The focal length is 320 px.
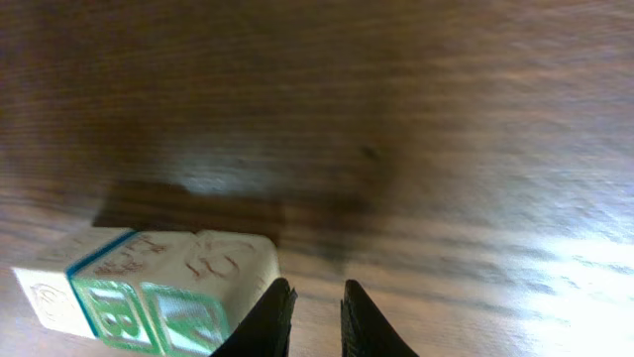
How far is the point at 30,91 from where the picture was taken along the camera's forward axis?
0.415 ft

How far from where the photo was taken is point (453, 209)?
88 millimetres

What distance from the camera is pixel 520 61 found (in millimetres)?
71

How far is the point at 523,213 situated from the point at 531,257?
13 mm

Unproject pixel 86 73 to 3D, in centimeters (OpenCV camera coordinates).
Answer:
(-8.1, -3.7, 11.4)

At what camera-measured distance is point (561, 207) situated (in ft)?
0.258

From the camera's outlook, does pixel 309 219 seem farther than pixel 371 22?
Yes

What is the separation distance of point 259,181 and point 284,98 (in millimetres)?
29

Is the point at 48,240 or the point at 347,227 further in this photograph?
the point at 48,240

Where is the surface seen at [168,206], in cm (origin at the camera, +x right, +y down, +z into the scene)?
(-5.6, 1.1, 12.3)

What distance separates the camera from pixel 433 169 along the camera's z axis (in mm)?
86

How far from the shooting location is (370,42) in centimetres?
8.0

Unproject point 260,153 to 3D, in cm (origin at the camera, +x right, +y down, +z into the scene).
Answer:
(-1.7, -0.8, 10.2)

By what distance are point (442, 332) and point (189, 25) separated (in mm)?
123

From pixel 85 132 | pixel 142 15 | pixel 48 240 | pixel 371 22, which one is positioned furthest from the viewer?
pixel 48 240

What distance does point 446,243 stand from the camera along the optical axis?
92 mm

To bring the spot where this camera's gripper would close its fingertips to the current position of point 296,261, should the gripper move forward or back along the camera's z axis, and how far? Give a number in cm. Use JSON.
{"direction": "forward", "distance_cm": 1.7}

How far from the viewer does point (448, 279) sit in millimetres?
95

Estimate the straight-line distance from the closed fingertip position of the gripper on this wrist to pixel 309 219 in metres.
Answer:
0.023

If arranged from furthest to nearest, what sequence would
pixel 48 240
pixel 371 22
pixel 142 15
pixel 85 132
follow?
pixel 48 240 > pixel 85 132 > pixel 142 15 > pixel 371 22

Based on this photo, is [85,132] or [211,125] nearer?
[211,125]

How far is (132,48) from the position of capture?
0.104m

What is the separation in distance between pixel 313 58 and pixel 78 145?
105mm

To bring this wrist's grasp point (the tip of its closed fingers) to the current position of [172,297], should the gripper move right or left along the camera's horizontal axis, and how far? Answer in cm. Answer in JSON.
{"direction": "left", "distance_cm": 4.1}

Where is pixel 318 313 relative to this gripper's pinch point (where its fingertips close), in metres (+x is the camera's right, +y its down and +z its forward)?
(0.002, 0.015, 0.023)

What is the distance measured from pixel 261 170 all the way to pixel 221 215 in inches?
1.03

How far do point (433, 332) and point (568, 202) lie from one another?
0.056m
